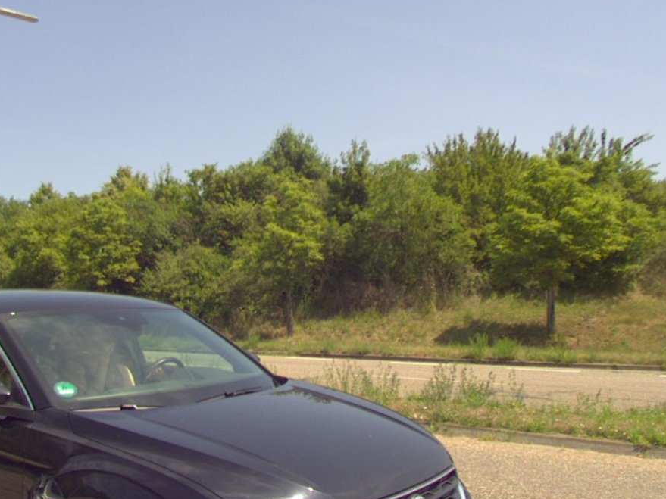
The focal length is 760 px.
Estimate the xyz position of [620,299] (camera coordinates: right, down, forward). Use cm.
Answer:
(1094, 195, 3142)

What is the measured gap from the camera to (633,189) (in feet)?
117

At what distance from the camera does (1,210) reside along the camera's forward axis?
57.0 m

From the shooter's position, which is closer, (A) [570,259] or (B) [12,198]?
(A) [570,259]

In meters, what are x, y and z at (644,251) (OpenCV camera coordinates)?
(12.28, 0.12, 32.75)

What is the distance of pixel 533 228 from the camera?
83.5ft

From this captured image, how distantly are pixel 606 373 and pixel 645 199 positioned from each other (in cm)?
2016

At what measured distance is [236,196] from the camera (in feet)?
120

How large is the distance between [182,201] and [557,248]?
22502 millimetres

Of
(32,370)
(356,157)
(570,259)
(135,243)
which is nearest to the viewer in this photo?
(32,370)

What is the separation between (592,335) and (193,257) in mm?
16463

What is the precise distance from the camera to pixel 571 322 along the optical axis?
28822mm

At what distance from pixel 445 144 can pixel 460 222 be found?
4417 millimetres

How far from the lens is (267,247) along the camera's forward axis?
3268cm

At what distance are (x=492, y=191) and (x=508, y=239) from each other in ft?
23.9

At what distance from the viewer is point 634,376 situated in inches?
629

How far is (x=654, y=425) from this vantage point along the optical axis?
815 centimetres

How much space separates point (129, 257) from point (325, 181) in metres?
11.6

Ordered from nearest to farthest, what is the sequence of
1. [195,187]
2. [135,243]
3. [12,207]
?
[135,243] → [195,187] → [12,207]

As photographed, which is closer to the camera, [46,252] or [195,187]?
[46,252]

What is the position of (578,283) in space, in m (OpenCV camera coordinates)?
(9.46, 1.35, 31.64)

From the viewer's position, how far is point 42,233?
3879 centimetres

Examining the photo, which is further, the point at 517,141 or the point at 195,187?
the point at 195,187
